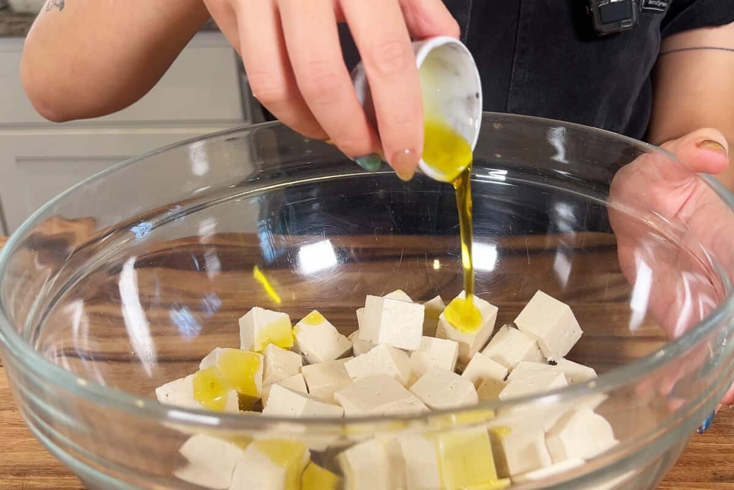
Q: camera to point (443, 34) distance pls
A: Depth: 15.9 in.
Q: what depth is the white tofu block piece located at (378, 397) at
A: I'd estimate 16.0 in.
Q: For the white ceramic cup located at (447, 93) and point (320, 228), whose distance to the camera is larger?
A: Point (320, 228), by depth.
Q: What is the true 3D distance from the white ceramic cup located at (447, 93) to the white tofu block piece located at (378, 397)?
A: Around 4.9 in, point to point.
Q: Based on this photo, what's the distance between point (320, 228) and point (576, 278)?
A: About 4.8 in apart.
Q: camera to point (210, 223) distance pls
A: I'd estimate 20.2 in.
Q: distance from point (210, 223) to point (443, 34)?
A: Roughly 6.5 in.
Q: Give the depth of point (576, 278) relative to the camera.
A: 19.7 in.
